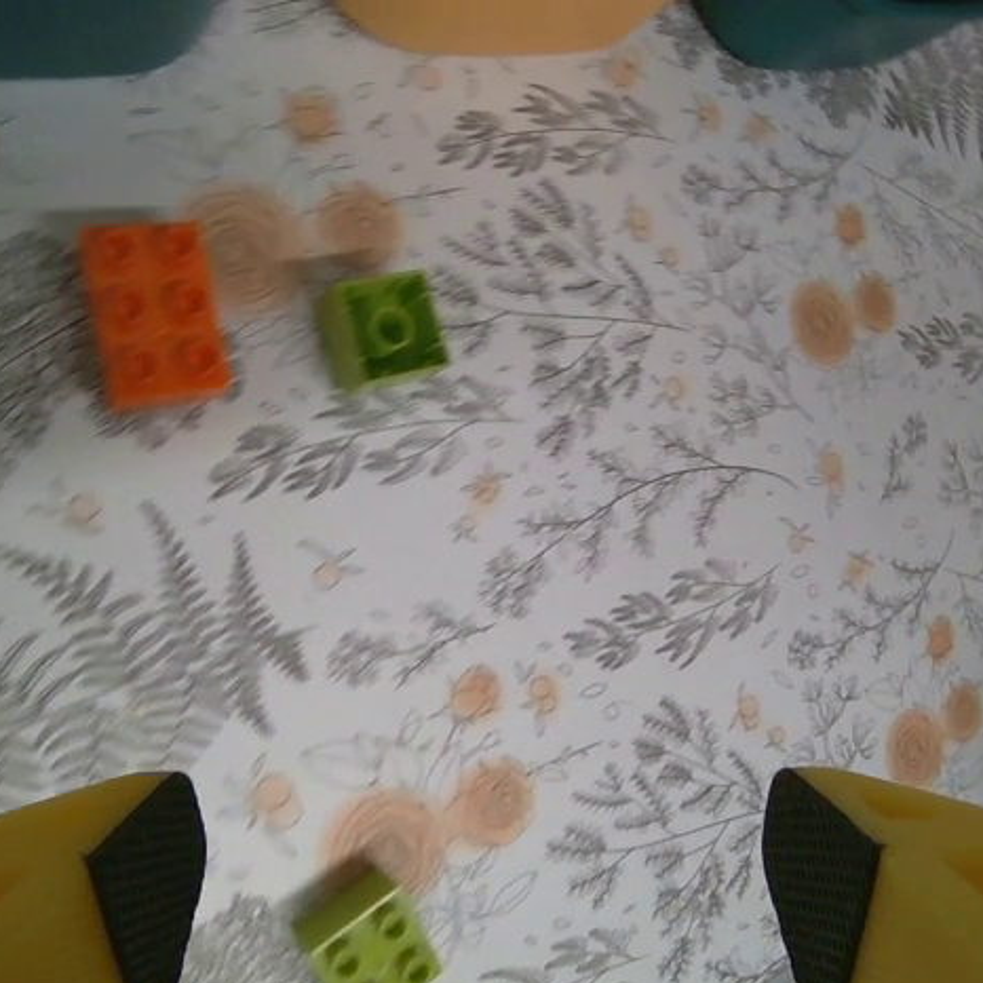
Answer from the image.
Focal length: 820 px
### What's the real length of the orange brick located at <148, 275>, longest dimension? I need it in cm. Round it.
5 cm

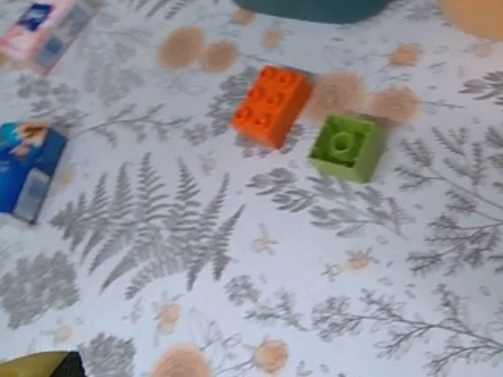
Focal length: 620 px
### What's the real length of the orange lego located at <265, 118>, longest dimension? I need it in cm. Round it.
5 cm

